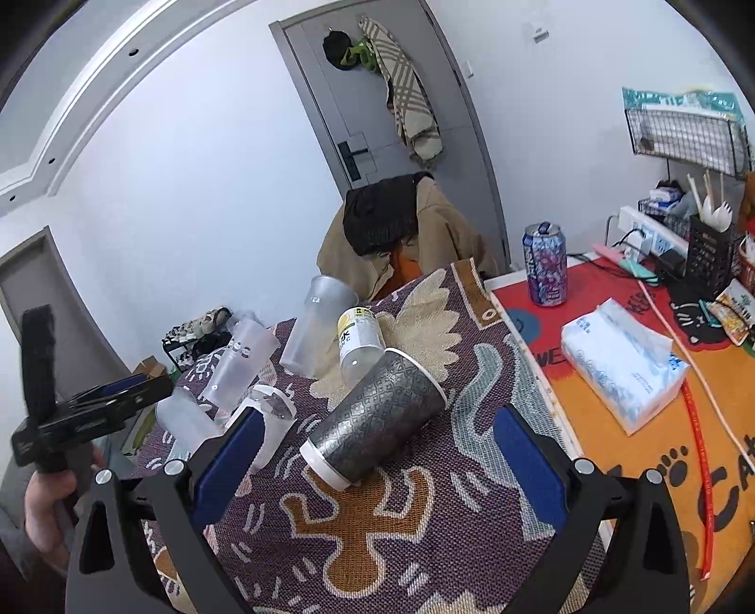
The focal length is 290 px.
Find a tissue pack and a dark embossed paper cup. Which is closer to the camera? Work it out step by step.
Tissue pack: at (609, 342), depth: about 21.8 cm
Dark embossed paper cup: at (397, 397), depth: about 25.0 cm
Comparison: 21.8 < 25.0
Answer: tissue pack
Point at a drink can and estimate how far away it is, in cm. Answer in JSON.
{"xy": [543, 242], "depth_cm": 32.3}
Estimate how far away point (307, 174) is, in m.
1.441
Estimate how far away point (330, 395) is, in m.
0.389
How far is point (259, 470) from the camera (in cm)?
30.8
